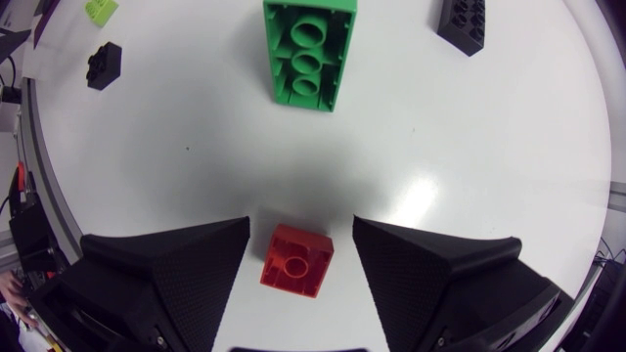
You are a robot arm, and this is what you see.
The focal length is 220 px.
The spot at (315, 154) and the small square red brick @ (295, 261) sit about 2.3 in from each other.
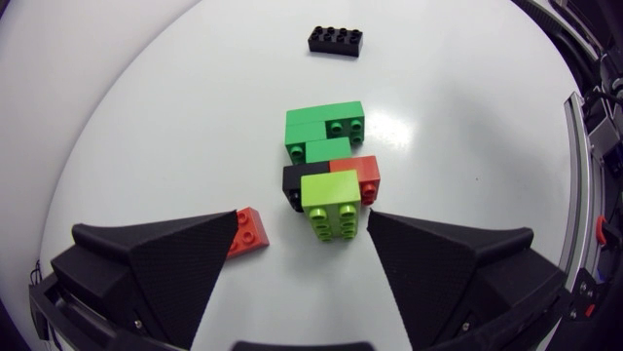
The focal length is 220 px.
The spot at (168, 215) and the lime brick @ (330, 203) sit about 7.3 in from each other.
